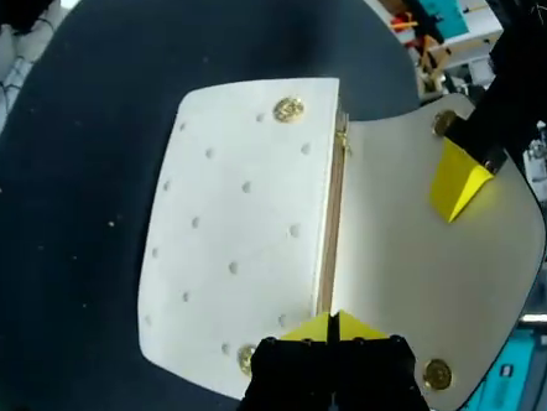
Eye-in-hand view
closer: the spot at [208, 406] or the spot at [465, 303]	The spot at [465, 303]
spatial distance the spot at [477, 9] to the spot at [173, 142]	139.7 inches
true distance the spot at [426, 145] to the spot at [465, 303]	3.9 inches
